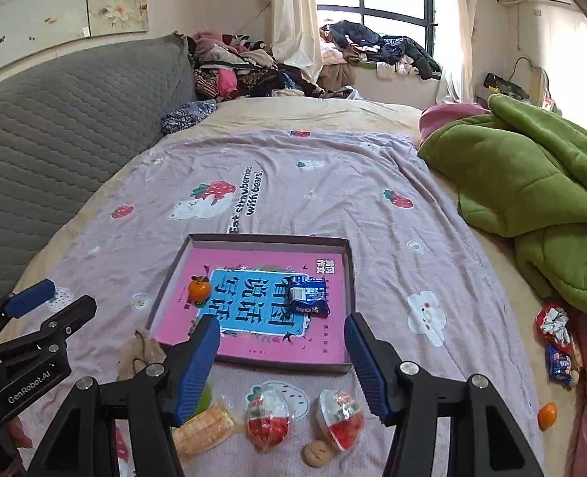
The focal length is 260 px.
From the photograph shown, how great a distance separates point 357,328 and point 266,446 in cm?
21.3

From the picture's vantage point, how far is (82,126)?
0.64 metres

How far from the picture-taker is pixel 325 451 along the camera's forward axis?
0.20 meters

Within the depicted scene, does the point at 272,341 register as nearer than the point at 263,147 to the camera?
Yes

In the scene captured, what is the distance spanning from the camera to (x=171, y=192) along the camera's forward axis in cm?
62.3

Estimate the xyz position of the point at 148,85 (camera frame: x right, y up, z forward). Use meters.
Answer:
(-0.725, 0.800, 0.987)

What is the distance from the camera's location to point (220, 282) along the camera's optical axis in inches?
16.31

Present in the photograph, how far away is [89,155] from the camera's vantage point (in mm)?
691

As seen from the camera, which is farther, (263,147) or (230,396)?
(263,147)

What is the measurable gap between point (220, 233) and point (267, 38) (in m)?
2.34

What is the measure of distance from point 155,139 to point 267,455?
4.326 ft

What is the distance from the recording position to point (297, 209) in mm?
548

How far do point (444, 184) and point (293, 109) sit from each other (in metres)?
0.89

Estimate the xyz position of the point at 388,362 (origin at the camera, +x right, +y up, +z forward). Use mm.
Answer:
(34, -43, 78)

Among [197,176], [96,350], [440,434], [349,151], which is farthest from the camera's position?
[349,151]

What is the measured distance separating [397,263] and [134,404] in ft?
1.44

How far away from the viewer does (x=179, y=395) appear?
0.204 feet

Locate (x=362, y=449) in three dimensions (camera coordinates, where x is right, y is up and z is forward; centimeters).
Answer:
(8.3, -24.0, 21.2)

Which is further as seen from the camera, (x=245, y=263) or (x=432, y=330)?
(x=245, y=263)

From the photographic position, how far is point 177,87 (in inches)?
48.79

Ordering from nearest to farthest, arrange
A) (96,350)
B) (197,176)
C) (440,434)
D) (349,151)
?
(440,434)
(96,350)
(197,176)
(349,151)

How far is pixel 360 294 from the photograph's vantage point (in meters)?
0.39

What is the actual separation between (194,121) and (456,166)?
3.855 ft
